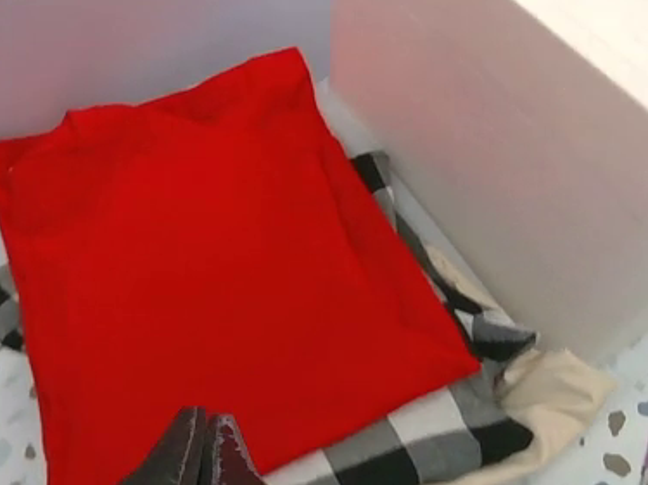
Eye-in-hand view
<question>How far is the surface at x=187, y=385 located from the surface at x=54, y=480? Give it in centimeters. Reply in plain English.</question>
<answer>The Euclidean distance from the surface at x=187, y=385 to the surface at x=54, y=480 measures 8.9 cm.</answer>
<question>Given 19 cm, is the surface at x=54, y=480 nearer the camera than that?</question>
<answer>No</answer>
<question>Need depth of the surface at x=479, y=473 from the camera. Give it in centimeters. Reply in plain English.</question>
<answer>The surface at x=479, y=473 appears at a camera distance of 36.1 cm.</answer>
<question>What's the camera depth reading for the surface at x=187, y=385? Give it in centimeters. Reply in plain English.</question>
<answer>The range from the camera to the surface at x=187, y=385 is 37.2 cm.</answer>
